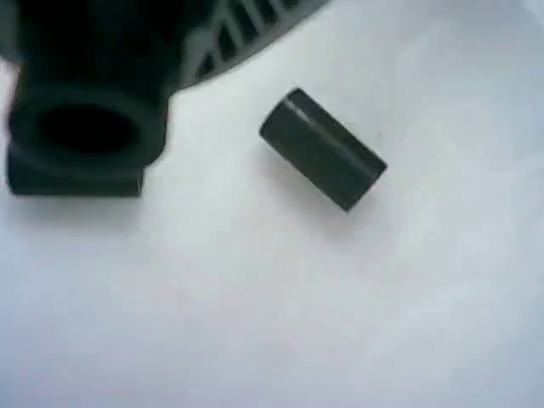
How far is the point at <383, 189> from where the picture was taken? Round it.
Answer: About 0.27 m
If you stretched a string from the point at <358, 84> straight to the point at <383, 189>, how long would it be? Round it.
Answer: About 0.07 m
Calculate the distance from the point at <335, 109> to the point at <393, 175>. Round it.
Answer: About 0.06 m
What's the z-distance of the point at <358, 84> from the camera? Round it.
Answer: About 0.26 m
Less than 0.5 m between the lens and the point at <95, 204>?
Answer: Yes
